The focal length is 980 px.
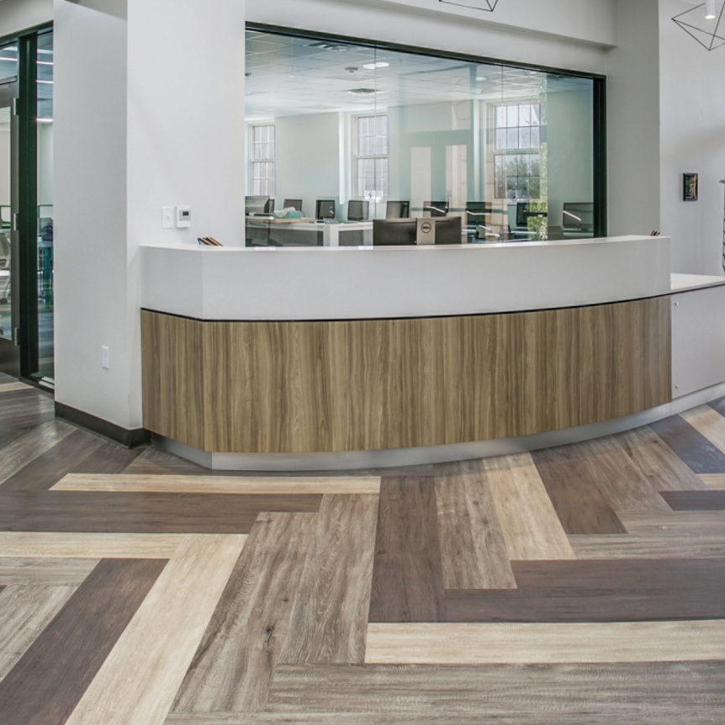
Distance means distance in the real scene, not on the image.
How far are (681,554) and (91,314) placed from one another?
353 cm

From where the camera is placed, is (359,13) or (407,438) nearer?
(407,438)

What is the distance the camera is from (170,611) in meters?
3.12

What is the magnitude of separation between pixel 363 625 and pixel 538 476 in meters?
1.95

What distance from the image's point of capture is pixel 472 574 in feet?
11.3

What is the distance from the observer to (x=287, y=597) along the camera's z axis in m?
3.23

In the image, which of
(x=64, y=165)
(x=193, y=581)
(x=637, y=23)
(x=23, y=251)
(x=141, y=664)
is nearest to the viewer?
(x=141, y=664)

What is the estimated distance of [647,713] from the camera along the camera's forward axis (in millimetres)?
2446

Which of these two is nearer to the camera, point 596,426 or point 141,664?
point 141,664

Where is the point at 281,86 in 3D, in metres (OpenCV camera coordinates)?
(-0.54, -1.85, 6.60)

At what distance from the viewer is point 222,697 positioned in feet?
8.35

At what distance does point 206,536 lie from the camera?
12.6ft

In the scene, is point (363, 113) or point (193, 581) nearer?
point (193, 581)

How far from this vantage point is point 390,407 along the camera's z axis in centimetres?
483

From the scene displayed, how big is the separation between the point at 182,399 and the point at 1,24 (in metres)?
3.82

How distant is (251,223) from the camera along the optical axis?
21.1 feet

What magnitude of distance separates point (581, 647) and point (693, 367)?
3.68 m

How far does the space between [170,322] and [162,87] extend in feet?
4.18

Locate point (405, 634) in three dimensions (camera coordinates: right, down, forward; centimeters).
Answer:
(13, 82, 295)

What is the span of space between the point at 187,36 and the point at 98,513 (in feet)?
8.75

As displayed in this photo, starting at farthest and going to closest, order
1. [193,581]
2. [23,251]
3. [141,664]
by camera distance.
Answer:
[23,251] → [193,581] → [141,664]

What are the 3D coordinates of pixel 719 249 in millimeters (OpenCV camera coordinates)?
(3918, -1240, 10813)

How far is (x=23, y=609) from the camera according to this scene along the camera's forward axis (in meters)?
3.11
